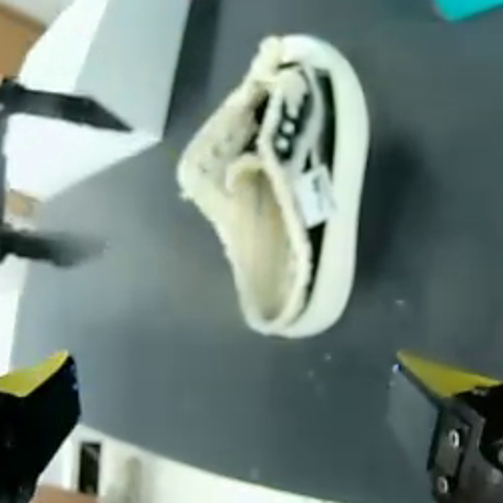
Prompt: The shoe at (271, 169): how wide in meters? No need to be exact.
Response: roughly 0.13 metres

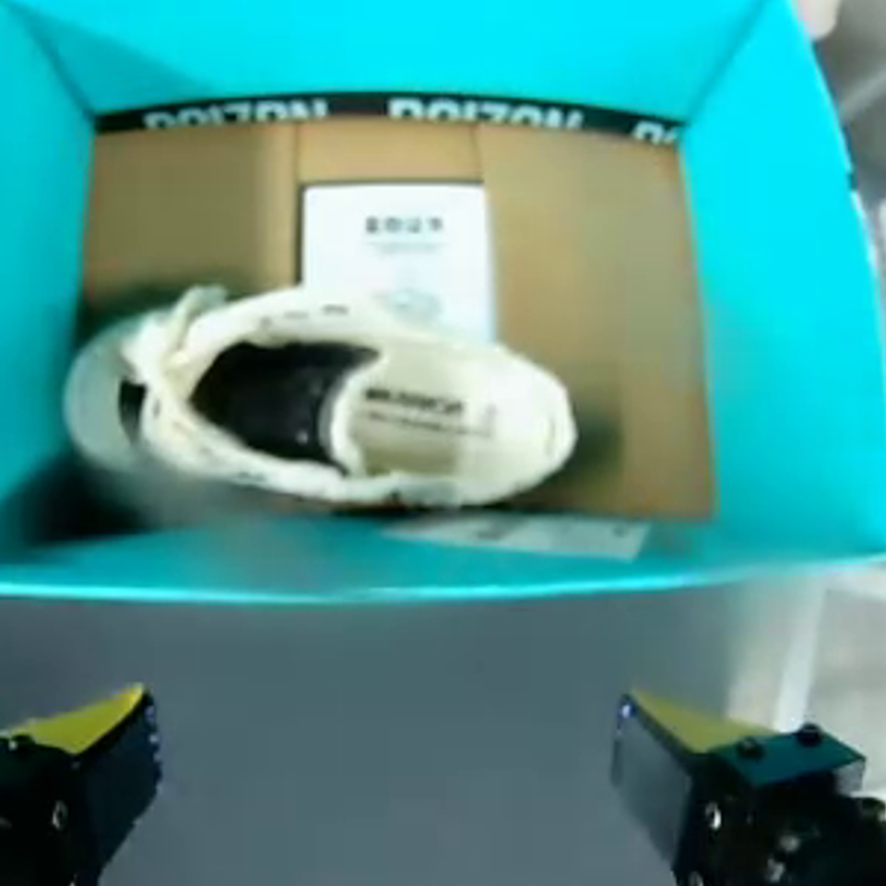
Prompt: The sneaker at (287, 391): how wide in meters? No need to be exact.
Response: roughly 0.08 metres

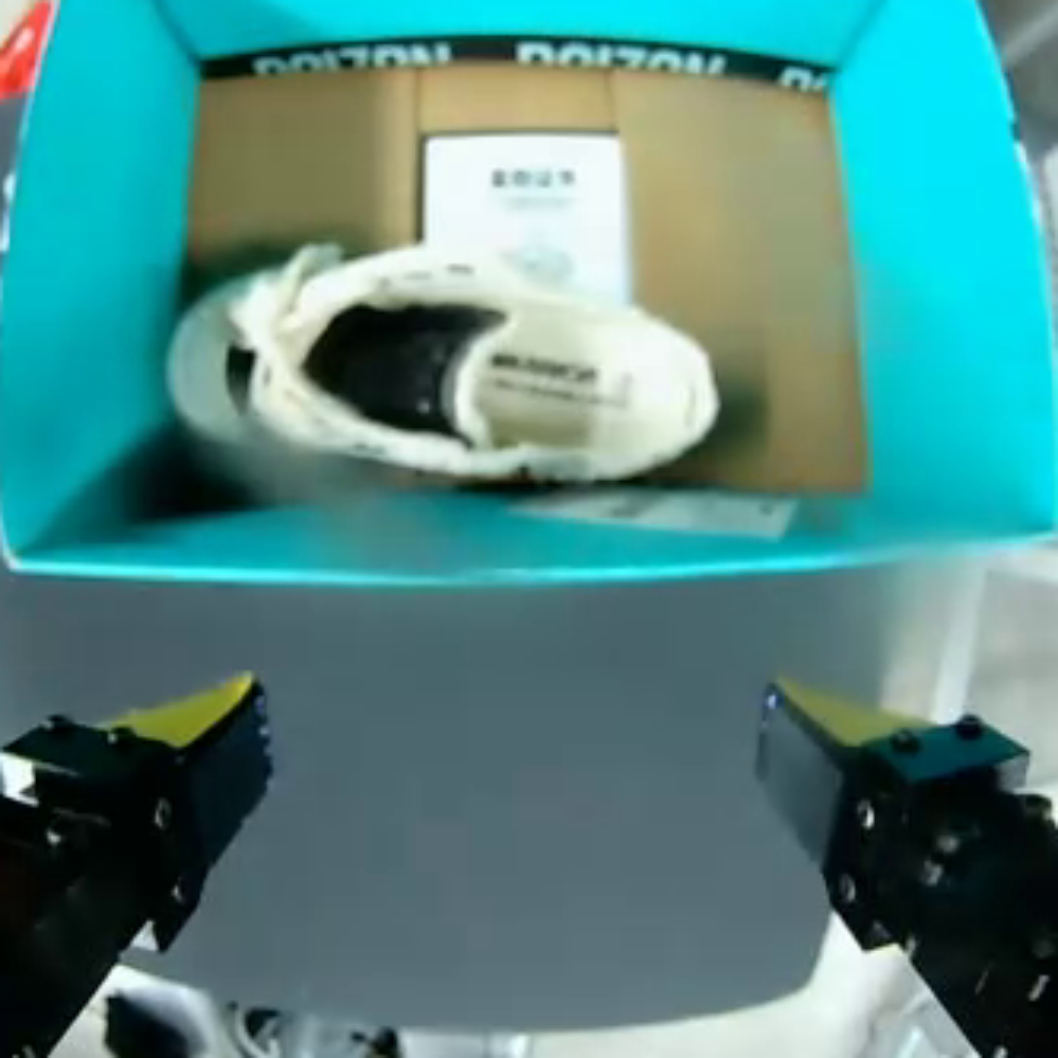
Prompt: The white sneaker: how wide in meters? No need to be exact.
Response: roughly 0.08 metres

